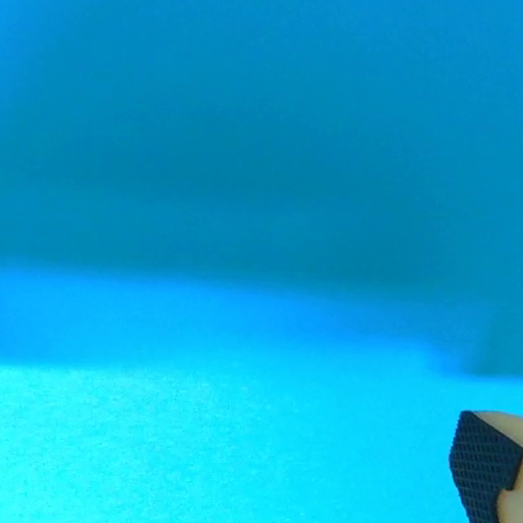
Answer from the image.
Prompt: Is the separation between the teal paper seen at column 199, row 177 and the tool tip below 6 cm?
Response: yes

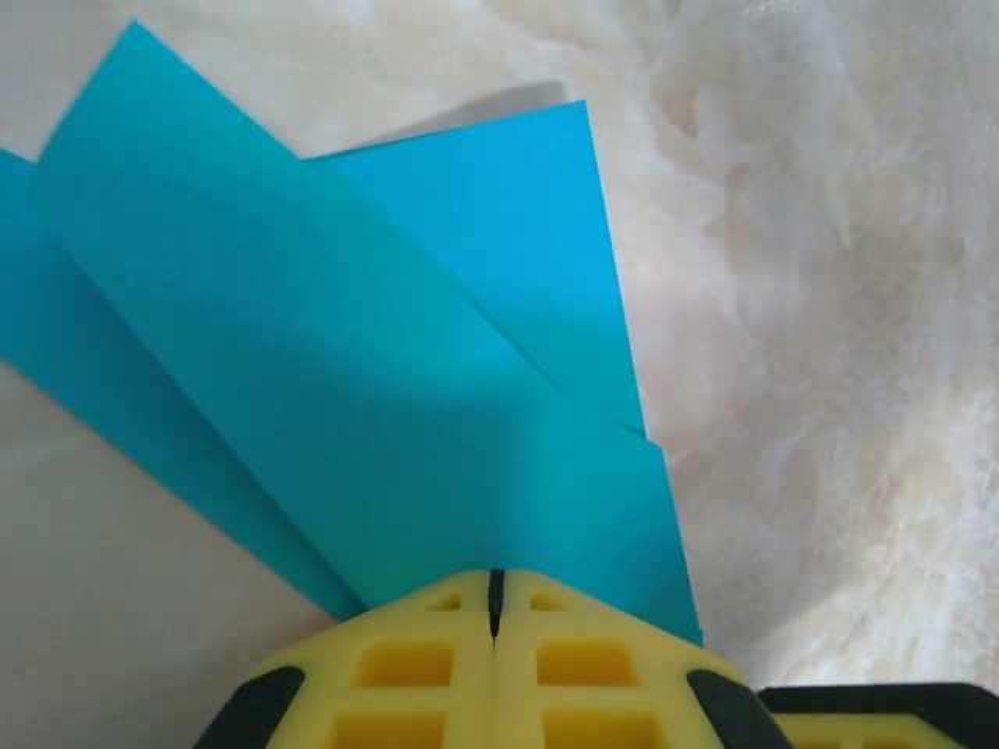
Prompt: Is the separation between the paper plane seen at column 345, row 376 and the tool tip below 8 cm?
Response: yes

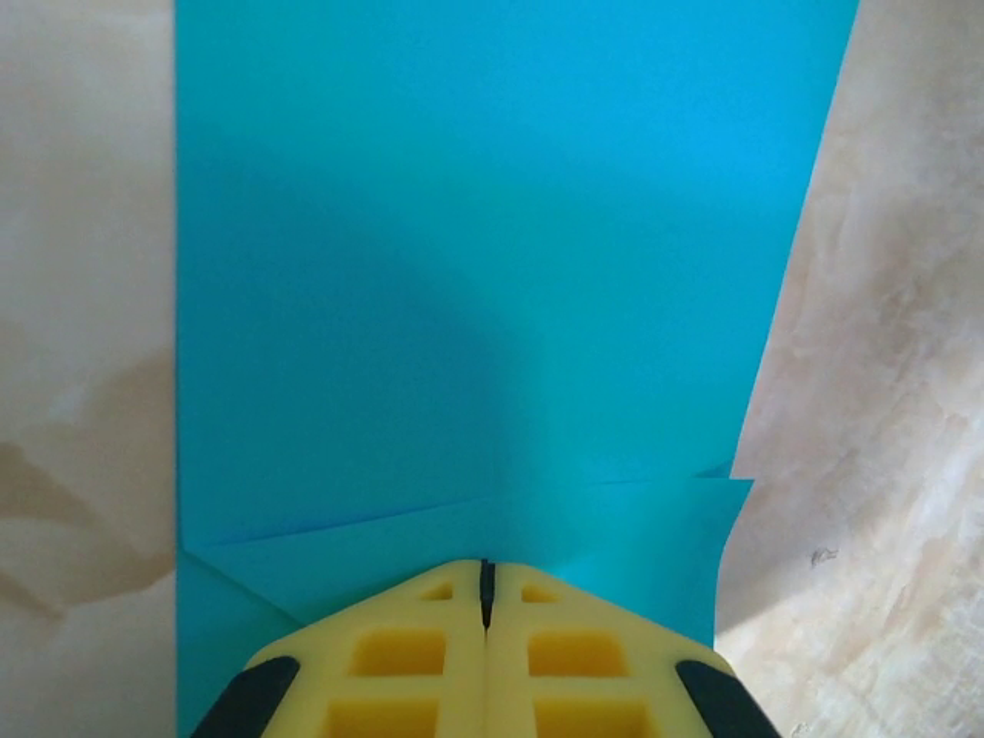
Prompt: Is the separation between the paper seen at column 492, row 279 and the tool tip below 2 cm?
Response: no

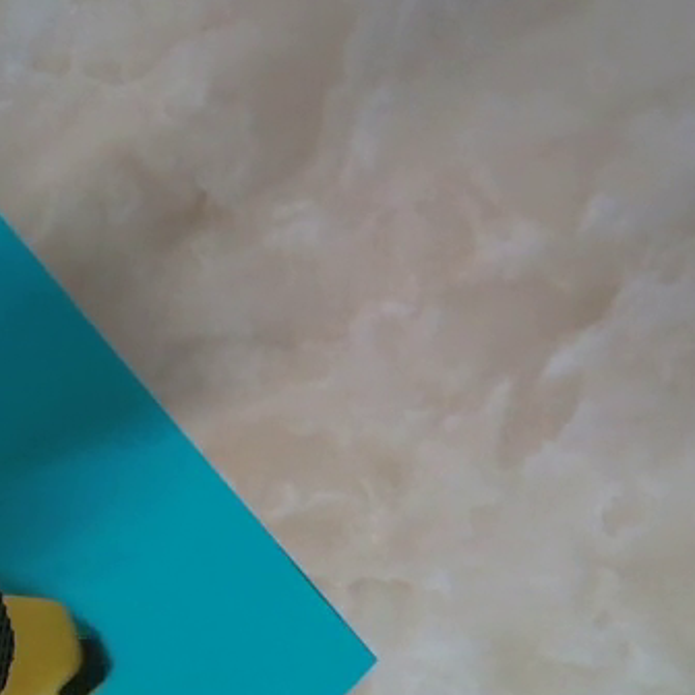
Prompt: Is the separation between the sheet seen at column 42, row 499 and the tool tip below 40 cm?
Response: yes

